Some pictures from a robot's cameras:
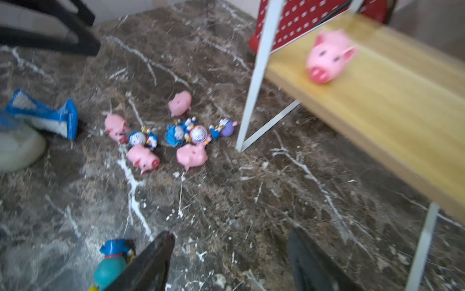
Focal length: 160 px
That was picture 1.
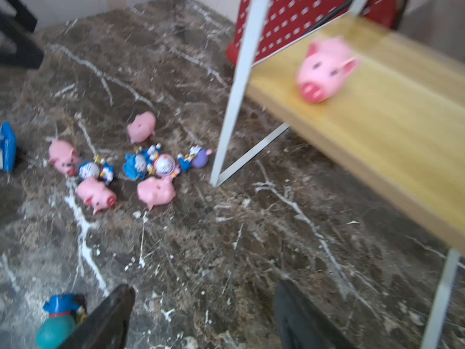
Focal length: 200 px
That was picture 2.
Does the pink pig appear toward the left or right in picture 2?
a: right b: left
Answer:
a
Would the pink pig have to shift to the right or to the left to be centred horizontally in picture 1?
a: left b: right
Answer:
a
